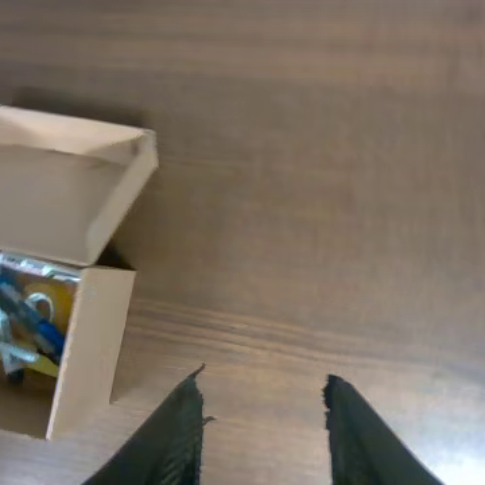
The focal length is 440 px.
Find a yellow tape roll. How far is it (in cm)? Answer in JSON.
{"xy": [47, 295], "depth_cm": 42.7}
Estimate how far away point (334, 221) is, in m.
0.421
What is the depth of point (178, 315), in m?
0.426
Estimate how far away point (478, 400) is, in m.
0.395
